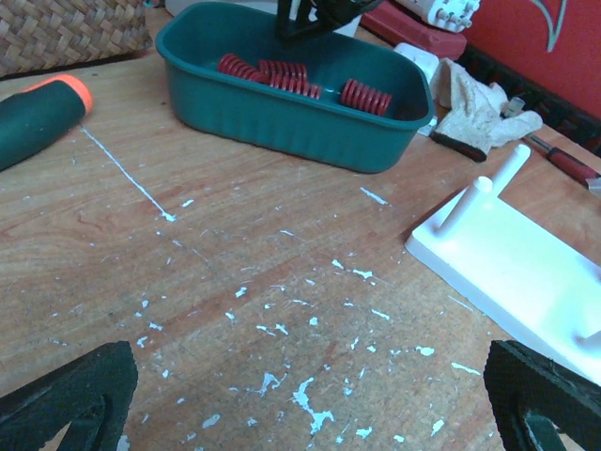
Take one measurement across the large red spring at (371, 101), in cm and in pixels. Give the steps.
True size ≈ 5.3 cm
Edges: (342, 89), (387, 108)
Size in pixels = √((387 - 342)² + (108 - 89)²) = 49 px
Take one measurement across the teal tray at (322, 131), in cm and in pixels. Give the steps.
True size ≈ 22.3 cm
Edges: (157, 51), (428, 122)
Size in pixels = √((428 - 157)² + (122 - 51)²) = 280 px
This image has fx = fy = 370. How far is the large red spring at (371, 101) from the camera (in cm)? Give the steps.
Depth = focal length · true size / size in pixels = 370 · 5.3 / 49 = 40.0 cm
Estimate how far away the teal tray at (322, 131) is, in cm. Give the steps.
Depth = focal length · true size / size in pixels = 370 · 22.3 / 280 = 29.5 cm
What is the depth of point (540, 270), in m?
0.29
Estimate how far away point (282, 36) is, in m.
0.31
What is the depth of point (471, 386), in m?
0.22
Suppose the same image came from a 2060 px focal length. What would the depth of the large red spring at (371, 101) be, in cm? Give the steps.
Depth = focal length · true size / size in pixels = 2060 · 5.3 / 49 = 222.8 cm
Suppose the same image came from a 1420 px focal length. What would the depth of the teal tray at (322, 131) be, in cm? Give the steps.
Depth = focal length · true size / size in pixels = 1420 · 22.3 / 280 = 113.1 cm
